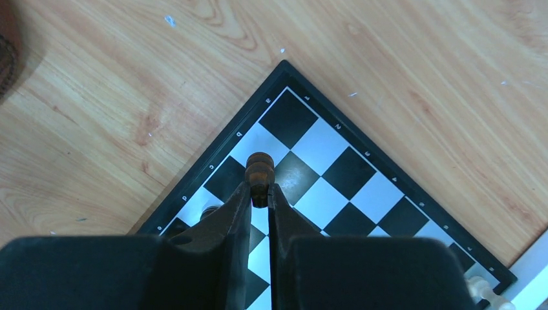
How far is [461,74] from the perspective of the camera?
8.62 inches

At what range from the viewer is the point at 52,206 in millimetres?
219

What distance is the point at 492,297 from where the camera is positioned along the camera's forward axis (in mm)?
225

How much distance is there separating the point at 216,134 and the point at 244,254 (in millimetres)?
134

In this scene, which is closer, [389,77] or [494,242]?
[389,77]

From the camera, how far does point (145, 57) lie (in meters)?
0.20

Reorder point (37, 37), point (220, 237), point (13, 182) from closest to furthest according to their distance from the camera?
point (220, 237) < point (37, 37) < point (13, 182)

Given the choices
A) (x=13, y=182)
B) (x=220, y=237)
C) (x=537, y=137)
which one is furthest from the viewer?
(x=537, y=137)

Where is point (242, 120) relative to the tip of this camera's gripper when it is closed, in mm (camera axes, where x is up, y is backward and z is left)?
(43, -49, 15)

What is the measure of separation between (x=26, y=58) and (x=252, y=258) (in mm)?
221

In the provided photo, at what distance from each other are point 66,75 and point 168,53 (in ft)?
0.25

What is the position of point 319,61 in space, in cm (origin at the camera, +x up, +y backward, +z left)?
(6.9, -21.0, -3.6)

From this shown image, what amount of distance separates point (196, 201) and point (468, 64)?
238 mm

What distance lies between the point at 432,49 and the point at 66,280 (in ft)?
0.83

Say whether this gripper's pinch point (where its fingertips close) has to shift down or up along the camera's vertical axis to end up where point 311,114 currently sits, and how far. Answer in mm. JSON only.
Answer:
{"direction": "up", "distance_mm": 48}

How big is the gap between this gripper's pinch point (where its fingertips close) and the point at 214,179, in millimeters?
67

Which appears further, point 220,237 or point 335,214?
point 335,214

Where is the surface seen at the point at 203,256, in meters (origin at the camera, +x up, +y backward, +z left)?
(-0.017, -0.045, 0.011)

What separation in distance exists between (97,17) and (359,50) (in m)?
0.19

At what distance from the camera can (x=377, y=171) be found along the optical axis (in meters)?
0.21

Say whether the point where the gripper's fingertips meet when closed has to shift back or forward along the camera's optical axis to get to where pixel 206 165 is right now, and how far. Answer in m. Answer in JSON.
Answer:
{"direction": "forward", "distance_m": 0.055}

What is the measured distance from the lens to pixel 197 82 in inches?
8.15

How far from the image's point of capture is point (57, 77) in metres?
0.20

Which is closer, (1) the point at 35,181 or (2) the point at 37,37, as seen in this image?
(2) the point at 37,37

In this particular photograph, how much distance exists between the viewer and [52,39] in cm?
19.4

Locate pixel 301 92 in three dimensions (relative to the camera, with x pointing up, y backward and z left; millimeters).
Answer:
(43, -198, -21)

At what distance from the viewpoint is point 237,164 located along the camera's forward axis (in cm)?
20.5
